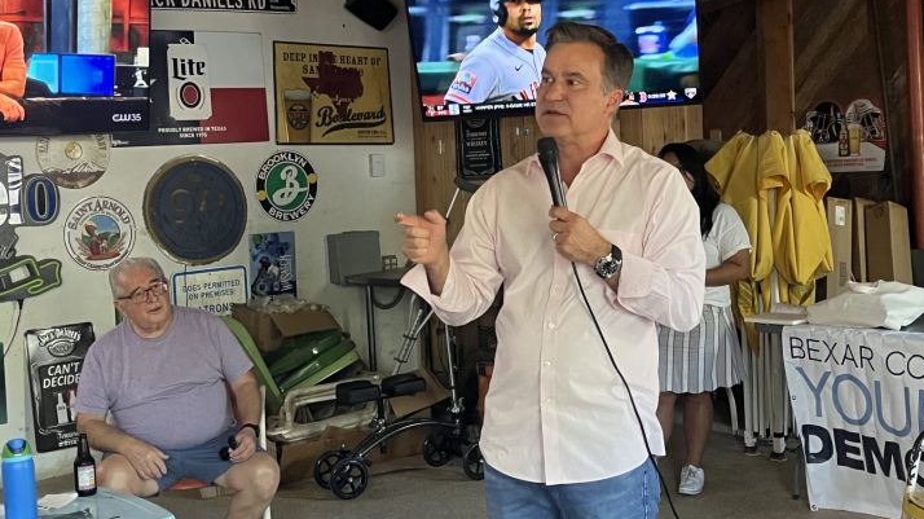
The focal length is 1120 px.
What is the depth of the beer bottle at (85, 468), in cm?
329.9
